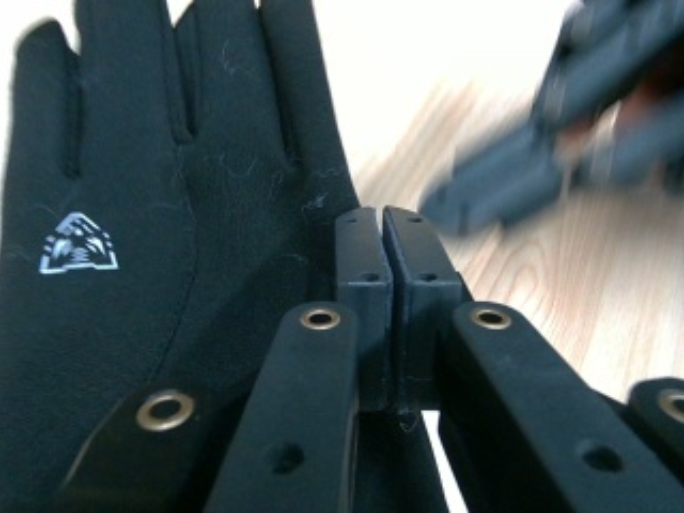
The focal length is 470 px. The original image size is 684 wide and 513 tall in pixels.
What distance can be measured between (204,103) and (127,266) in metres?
0.070

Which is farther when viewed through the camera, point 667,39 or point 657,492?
point 667,39

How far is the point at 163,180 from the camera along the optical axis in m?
0.154

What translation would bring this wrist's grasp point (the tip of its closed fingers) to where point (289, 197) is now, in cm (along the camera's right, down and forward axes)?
(-2.9, -2.3, 5.3)

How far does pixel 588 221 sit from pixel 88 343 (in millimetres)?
206

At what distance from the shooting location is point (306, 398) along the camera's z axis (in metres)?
0.060

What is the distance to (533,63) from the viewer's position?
0.259 meters

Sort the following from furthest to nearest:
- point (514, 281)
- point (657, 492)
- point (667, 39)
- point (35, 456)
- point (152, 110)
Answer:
point (514, 281), point (152, 110), point (667, 39), point (35, 456), point (657, 492)

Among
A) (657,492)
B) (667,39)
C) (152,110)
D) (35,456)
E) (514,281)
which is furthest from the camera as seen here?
(514,281)

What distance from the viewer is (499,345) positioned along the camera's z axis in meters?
0.070

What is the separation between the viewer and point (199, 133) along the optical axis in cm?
16.6

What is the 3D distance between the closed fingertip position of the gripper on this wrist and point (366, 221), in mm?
13

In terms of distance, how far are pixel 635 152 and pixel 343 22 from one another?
15.1 centimetres

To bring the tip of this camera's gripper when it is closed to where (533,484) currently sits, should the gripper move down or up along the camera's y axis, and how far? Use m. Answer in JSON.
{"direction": "down", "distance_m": 0.023}

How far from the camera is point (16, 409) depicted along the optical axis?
0.099 metres

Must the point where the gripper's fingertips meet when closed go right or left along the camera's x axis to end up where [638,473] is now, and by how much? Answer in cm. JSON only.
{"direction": "right", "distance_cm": 1.9}

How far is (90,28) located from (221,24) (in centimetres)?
4.7

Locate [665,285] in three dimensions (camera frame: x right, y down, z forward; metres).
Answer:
(0.150, 0.013, 0.212)

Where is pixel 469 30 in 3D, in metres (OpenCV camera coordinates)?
(0.069, -0.123, 0.250)

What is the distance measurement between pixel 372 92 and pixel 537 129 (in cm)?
9.3

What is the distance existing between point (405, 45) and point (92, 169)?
0.512 feet

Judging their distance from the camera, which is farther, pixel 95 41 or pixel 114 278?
pixel 95 41

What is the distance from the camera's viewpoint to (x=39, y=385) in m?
0.103

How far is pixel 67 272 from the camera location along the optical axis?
0.121 m

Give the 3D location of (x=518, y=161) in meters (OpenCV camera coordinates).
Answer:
(0.047, -0.025, 0.123)

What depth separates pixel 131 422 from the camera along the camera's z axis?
0.059 m

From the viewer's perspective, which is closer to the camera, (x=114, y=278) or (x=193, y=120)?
(x=114, y=278)
